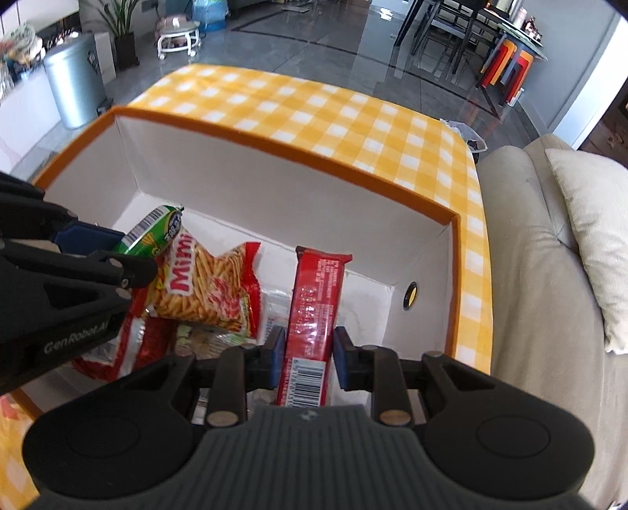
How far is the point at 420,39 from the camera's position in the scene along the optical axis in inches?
74.54

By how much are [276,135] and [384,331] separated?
0.915 ft

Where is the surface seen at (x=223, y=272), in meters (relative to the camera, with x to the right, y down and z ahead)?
(-0.063, 0.005, 0.209)

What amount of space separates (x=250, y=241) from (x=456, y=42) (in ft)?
10.067

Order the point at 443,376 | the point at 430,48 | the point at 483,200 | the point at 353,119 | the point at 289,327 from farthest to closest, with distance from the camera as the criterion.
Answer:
the point at 430,48 > the point at 483,200 > the point at 353,119 > the point at 289,327 > the point at 443,376

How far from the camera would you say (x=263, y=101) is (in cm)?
40.2

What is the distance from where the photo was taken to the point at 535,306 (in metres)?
0.363

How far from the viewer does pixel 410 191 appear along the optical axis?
18.3cm

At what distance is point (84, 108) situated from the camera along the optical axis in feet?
2.774

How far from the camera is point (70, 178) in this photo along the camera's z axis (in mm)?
172

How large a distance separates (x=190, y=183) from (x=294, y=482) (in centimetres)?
25.1

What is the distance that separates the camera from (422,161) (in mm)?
389

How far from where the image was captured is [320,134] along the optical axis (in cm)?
37.9

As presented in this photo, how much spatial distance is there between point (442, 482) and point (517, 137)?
2315mm

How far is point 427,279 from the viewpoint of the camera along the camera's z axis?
0.648 feet

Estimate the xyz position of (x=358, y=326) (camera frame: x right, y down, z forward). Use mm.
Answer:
(42, 53, 249)

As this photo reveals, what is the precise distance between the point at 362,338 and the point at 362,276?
58 millimetres

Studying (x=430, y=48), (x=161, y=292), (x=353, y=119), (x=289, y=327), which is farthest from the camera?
(x=430, y=48)

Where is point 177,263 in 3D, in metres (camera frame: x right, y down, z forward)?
(-0.093, -0.002, 0.191)

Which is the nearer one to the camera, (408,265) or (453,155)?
(408,265)

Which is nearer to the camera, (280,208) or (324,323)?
(324,323)

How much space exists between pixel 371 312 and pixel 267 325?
0.305ft

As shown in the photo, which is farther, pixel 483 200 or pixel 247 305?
pixel 483 200
